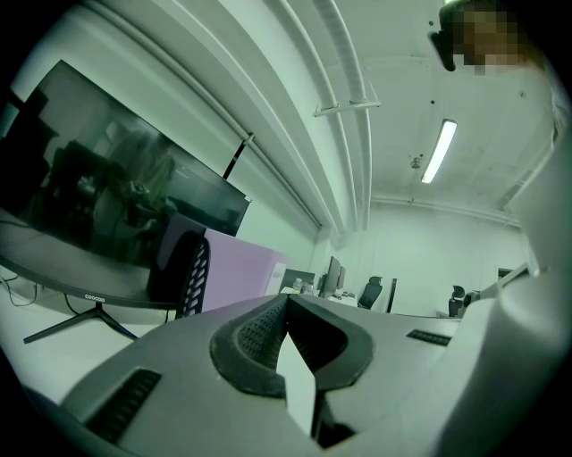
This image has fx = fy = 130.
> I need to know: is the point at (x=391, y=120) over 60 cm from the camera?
Yes
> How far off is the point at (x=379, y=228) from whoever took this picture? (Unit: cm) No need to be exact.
265 cm
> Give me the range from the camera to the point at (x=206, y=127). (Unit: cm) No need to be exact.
59 cm
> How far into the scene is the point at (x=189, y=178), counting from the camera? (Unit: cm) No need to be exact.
25 cm
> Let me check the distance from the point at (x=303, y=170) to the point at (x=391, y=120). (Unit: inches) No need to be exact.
68 in
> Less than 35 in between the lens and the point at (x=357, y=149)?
No
